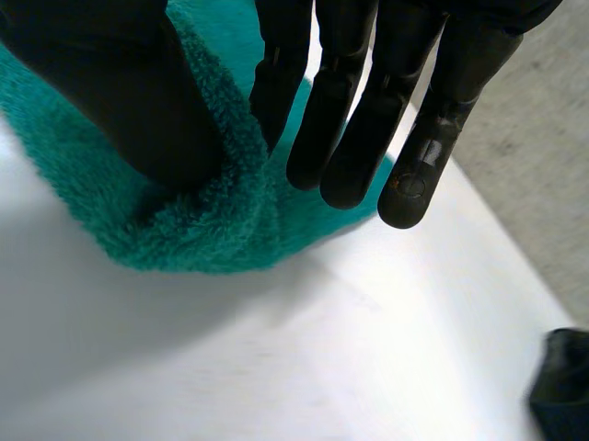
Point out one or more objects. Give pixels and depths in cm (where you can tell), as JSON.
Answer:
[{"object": "green towel", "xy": [192, 220]}, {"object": "dark cloth", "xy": [561, 386], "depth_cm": 27.9}]

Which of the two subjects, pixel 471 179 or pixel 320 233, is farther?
pixel 471 179

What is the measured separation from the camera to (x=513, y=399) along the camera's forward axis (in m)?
0.26

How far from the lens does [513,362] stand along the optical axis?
294 millimetres

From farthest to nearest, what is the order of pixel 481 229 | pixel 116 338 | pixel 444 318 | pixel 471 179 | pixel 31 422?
pixel 471 179
pixel 481 229
pixel 444 318
pixel 116 338
pixel 31 422

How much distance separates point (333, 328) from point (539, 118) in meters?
0.54

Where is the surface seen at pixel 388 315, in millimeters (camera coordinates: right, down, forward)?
(56, 57, 209)

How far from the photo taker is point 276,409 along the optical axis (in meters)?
0.13

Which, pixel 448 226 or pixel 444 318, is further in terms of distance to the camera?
pixel 448 226

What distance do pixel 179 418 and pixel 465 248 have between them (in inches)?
13.45

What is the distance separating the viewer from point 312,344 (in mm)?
158

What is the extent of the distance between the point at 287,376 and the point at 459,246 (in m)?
0.28

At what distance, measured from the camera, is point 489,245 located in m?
0.45

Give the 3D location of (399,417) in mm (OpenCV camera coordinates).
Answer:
(51, 95, 170)

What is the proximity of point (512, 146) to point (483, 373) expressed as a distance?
434 mm

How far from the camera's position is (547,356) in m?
0.34

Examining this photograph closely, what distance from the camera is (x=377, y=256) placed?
0.24 meters

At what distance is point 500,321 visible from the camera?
326 millimetres
